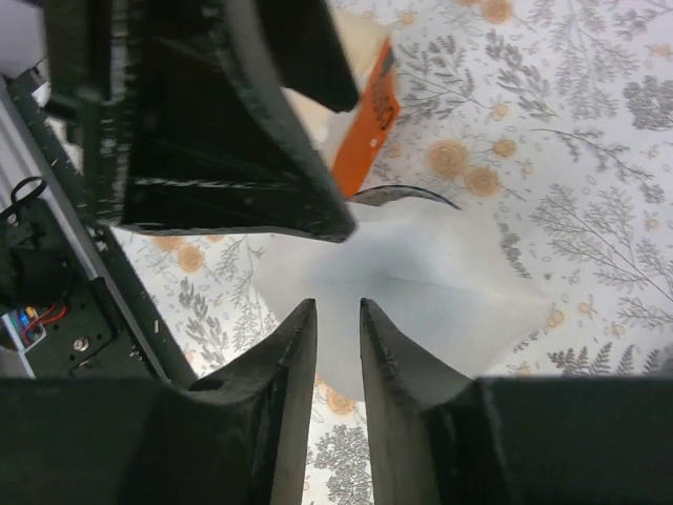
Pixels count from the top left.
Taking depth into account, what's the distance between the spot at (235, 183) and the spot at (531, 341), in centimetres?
~33.5 cm
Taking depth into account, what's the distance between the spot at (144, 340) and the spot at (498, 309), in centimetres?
~39.9 cm
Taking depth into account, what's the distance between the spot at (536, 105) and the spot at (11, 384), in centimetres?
~44.7 cm
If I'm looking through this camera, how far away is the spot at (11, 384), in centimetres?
~3.4 cm
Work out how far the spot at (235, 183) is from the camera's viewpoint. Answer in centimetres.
~12.8 cm
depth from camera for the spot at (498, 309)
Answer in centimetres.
~17.3 cm
